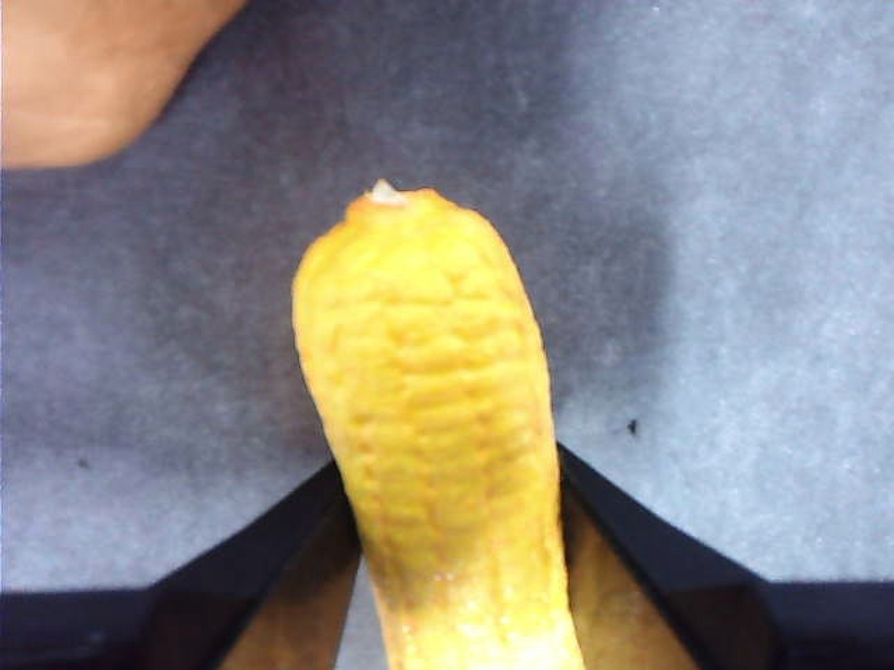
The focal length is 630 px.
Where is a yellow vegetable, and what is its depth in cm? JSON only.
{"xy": [432, 405], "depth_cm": 9.9}
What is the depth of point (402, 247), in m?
0.098
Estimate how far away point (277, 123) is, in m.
0.126
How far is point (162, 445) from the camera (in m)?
0.129
